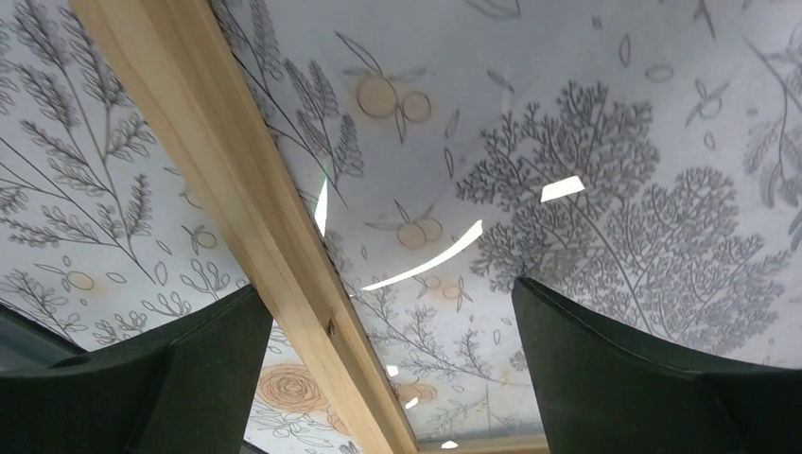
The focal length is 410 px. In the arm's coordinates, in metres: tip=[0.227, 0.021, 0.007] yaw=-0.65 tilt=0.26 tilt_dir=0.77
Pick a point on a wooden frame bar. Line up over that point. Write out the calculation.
Wooden frame bar: at (157, 37)
Where the gripper would land: (397, 281)
Error right in the image ~ -0.054 m
Error up in the image ~ 0.084 m
Image right, in the arm's axes = (cos(yaw), sin(yaw)) = (cos(-0.65), sin(-0.65)) = (0.796, -0.605)
Image up, in the arm's axes = (-sin(yaw), cos(yaw)) = (0.605, 0.796)
Move = error right * image right + error up * image up = -0.054 * (0.796, -0.605) + 0.084 * (0.605, 0.796) = (0.008, 0.100) m
New position = tip + move = (0.227, 0.021) + (0.008, 0.100) = (0.235, 0.121) m
Length of the move = sqrt(0.008**2 + 0.100**2) = 0.100 m
Lined up already (within 0.02 m)? 0.100 >= 0.02, so no
